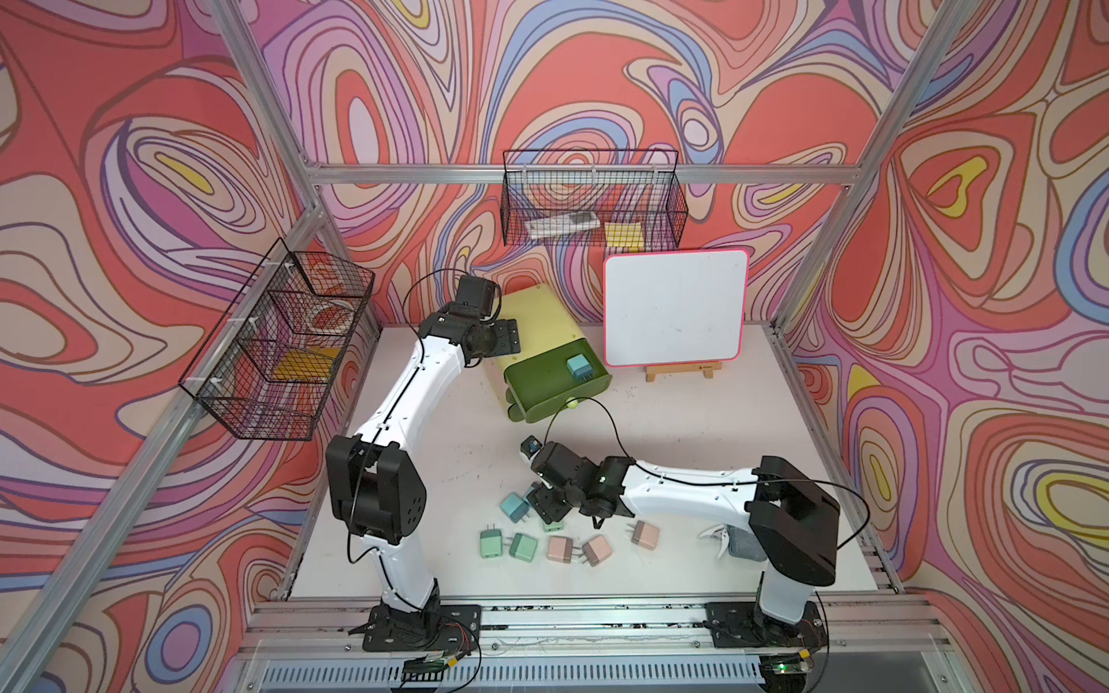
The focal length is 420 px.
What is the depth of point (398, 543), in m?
0.525
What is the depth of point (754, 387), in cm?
108.8
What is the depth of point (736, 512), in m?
0.478
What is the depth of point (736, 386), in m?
1.097
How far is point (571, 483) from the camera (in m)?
0.642
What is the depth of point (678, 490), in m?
0.534
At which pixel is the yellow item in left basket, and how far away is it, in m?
(311, 365), 0.729 m
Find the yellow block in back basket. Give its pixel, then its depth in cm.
(634, 241), 84.4 cm
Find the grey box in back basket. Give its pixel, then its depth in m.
(565, 224), 0.908 m
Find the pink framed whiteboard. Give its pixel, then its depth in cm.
(661, 307), 102.3 cm
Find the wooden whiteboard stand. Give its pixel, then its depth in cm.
(709, 367), 106.2 cm
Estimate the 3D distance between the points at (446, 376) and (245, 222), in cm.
51.8
